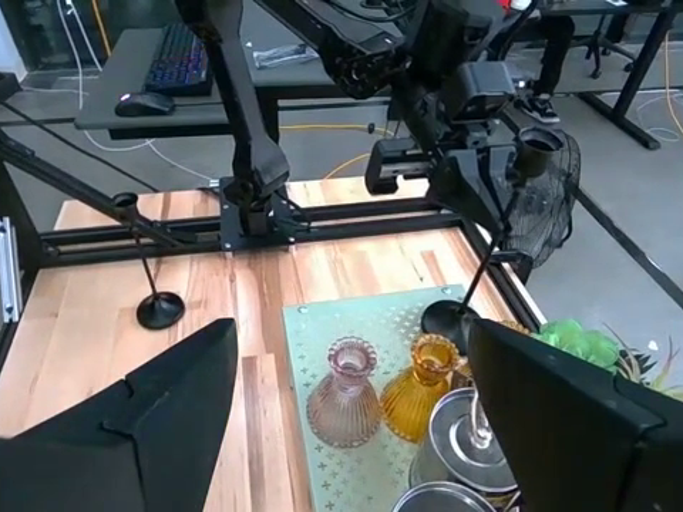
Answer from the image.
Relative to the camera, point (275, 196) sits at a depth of 84 centimetres.
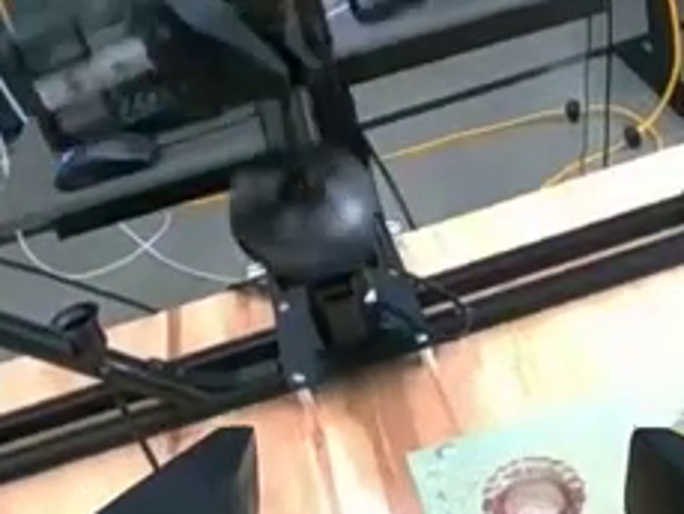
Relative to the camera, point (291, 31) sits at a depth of 38 centimetres.
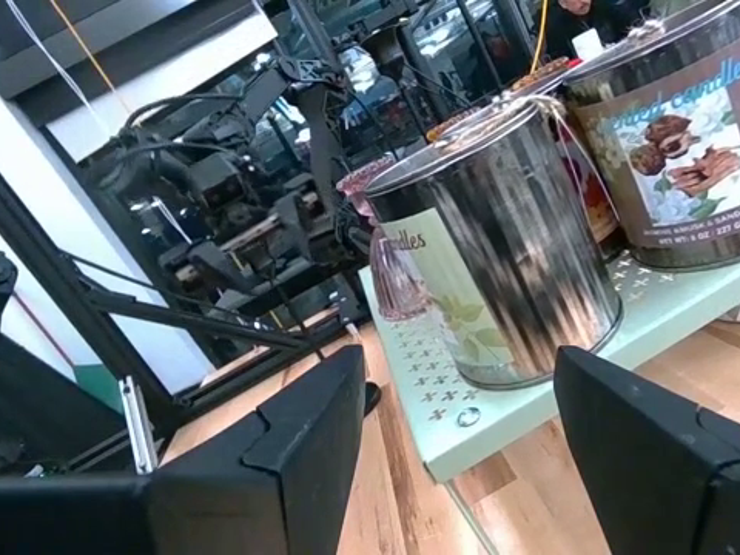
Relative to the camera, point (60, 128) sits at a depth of 369 centimetres.
